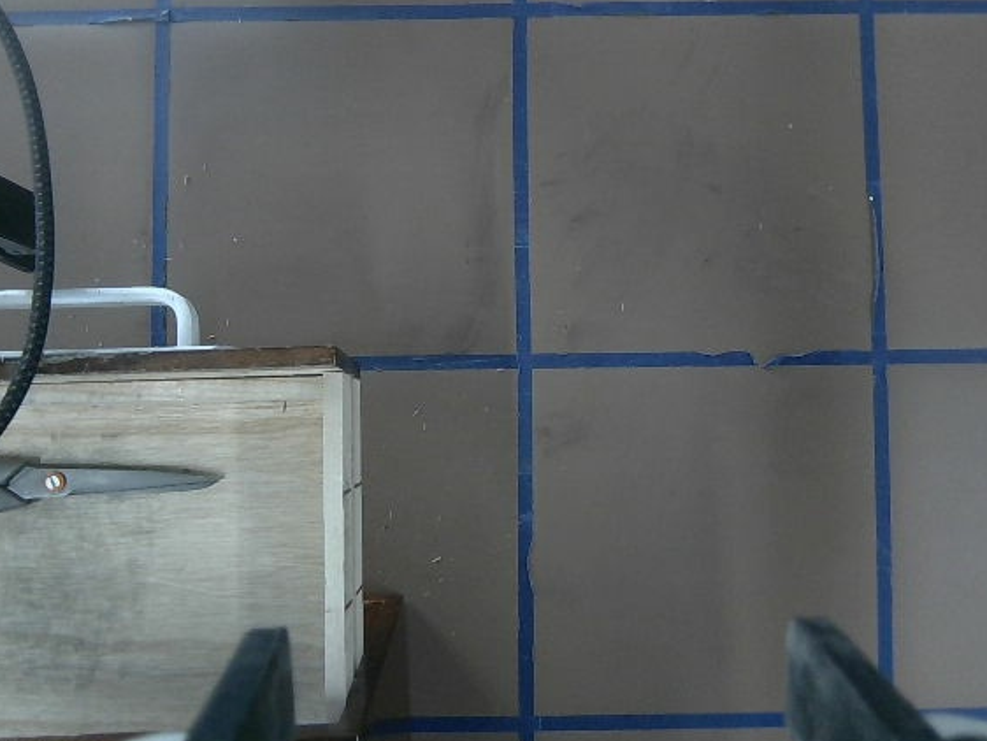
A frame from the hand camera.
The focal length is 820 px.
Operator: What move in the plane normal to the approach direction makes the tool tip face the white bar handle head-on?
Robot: left by 20.8 cm, then up by 5.8 cm
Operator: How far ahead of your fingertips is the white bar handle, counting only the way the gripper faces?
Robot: 24.3 cm
